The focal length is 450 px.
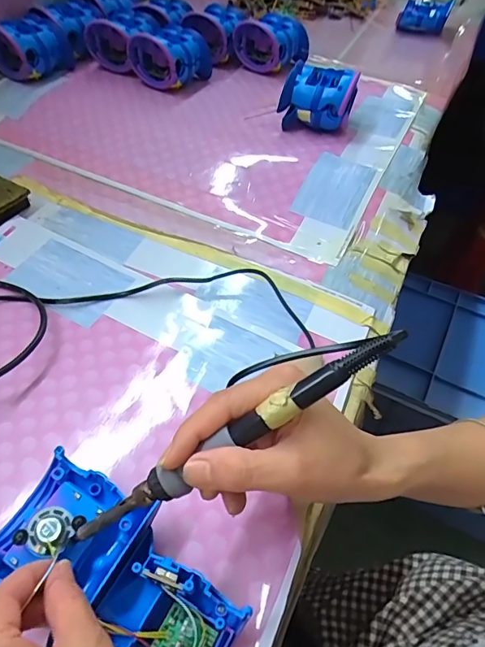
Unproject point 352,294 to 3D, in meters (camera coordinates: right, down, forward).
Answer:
(0.106, -0.028, 0.439)

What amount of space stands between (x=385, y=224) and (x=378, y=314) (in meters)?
0.117

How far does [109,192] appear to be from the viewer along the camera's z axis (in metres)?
0.526

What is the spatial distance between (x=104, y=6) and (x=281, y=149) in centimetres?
39.4

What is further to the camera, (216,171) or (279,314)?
(216,171)

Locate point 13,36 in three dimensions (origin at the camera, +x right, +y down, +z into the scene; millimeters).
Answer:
(-293, -367, 578)

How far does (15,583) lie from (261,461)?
0.133 metres

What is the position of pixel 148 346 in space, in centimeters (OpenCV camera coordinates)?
(-8.2, 2.0, 39.3)

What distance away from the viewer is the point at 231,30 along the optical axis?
659 mm

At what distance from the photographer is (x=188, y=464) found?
9.04 inches

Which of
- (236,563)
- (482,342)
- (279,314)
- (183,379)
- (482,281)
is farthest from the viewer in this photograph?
(482,281)

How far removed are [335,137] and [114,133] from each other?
0.919 ft

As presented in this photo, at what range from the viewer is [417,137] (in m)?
0.601

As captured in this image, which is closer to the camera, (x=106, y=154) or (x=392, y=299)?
(x=392, y=299)

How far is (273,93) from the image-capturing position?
614mm

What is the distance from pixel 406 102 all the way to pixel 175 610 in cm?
68.0

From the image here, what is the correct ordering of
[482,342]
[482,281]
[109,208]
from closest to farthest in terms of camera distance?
[109,208] < [482,342] < [482,281]

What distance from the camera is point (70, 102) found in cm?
60.7

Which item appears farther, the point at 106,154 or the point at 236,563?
the point at 106,154

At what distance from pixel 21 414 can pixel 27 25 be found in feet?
1.826

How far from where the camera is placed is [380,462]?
257mm

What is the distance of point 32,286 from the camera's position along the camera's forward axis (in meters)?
0.426

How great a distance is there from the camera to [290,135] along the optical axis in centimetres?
57.2
